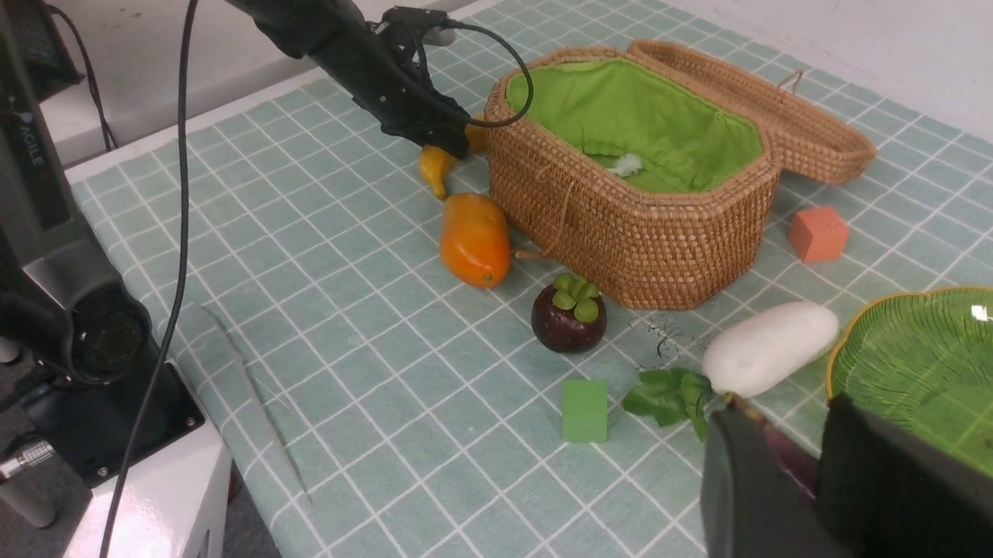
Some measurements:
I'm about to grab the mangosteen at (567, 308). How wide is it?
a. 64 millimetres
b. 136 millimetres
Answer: a
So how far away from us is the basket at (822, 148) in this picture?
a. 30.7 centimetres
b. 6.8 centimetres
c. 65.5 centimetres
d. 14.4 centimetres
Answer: c
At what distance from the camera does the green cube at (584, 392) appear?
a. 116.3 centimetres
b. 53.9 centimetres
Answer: b
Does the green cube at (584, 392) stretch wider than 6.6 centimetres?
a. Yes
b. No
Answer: b
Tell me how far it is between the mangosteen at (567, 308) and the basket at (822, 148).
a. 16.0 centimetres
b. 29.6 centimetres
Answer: b
